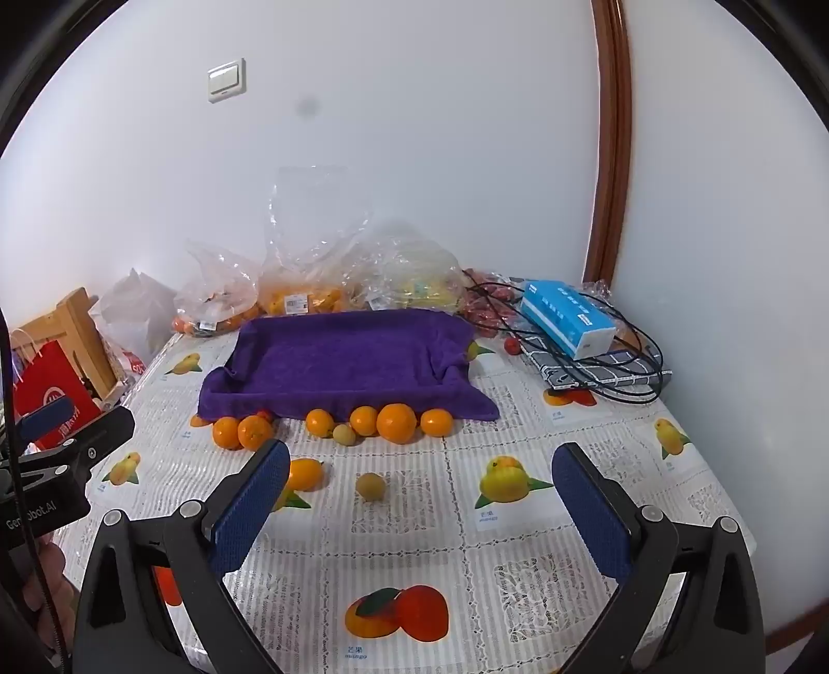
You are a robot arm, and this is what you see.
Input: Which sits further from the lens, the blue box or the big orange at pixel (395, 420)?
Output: The blue box
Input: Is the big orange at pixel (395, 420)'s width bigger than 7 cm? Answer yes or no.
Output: No
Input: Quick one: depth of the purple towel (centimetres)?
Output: Around 46 cm
